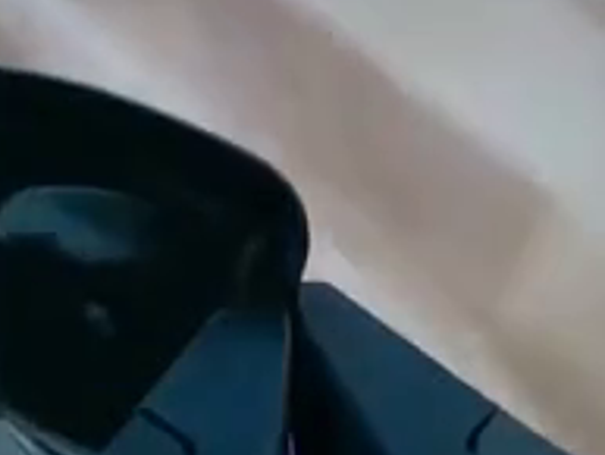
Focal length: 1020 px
[INFO] pixel (478, 293) depth estimate (cm): 24.5
[INFO] pixel (537, 403) range from camera (cm): 23.5
[INFO] Euclidean pixel (478, 293)–pixel (471, 331) (cm): 0.9
[INFO] sensor-to-pixel (384, 4) distance (cm): 26.8
[INFO] camera-to-pixel (471, 331) distance (cm): 24.4
[INFO] range to pixel (568, 133) (cm): 23.8
[INFO] pixel (384, 4) ↔ pixel (537, 403) distance (cm): 10.7
